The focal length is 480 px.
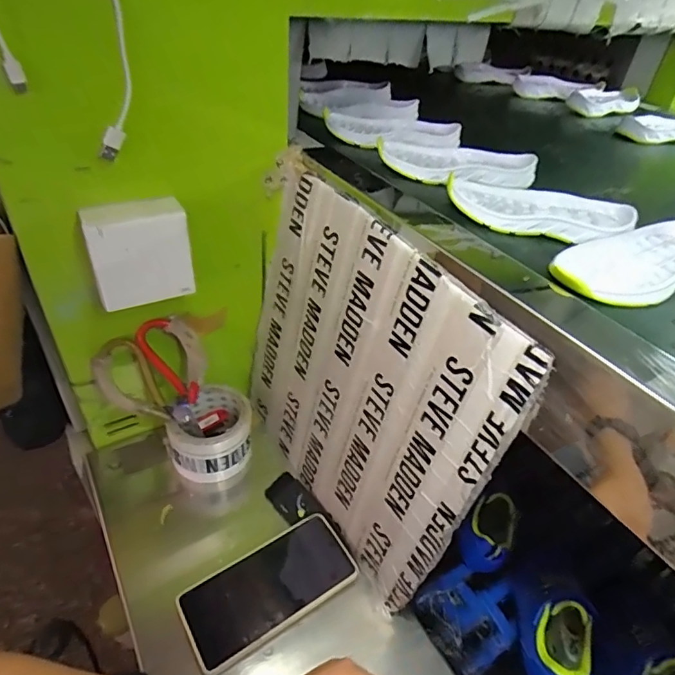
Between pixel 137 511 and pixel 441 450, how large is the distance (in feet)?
1.655

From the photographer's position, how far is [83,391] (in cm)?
54.1

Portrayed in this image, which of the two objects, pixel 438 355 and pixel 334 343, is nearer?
pixel 438 355

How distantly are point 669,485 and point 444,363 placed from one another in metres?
0.415

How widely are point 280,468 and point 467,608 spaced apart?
26.3cm

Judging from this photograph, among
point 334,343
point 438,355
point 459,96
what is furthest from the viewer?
point 459,96

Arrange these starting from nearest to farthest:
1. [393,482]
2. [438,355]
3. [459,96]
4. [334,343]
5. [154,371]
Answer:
1. [438,355]
2. [393,482]
3. [334,343]
4. [154,371]
5. [459,96]

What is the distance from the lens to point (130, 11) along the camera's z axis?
1.784ft

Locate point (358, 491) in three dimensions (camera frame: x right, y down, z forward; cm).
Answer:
(2.2, 16.0, 49.6)

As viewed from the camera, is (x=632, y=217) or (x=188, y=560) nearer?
(x=632, y=217)

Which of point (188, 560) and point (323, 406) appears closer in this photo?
point (323, 406)

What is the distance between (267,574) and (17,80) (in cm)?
48.3

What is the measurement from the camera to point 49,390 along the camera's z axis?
0.604 meters

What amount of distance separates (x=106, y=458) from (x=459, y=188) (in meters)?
0.528

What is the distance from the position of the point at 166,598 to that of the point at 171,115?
79.2 centimetres

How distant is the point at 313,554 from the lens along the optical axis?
1.647 ft

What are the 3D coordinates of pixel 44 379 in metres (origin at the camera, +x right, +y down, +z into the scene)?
(-0.362, 0.053, 0.592)

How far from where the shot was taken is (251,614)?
17.92 inches

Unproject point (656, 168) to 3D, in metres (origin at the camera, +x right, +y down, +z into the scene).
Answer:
(0.475, -0.252, 0.718)

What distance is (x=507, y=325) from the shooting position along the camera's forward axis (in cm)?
31.7

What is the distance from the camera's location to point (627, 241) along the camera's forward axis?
388 millimetres

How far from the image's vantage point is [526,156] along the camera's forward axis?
487 mm

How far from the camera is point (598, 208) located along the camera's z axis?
42.9cm
